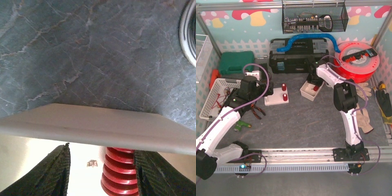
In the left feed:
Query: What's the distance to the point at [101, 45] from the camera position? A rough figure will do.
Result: 12cm.
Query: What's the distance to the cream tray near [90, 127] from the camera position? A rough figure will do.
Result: 6cm.
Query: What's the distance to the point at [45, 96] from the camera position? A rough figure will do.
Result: 13cm.
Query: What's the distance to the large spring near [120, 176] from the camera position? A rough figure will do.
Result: 11cm.
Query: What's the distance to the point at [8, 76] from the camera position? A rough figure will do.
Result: 13cm.
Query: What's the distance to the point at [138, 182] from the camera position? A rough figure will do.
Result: 8cm.
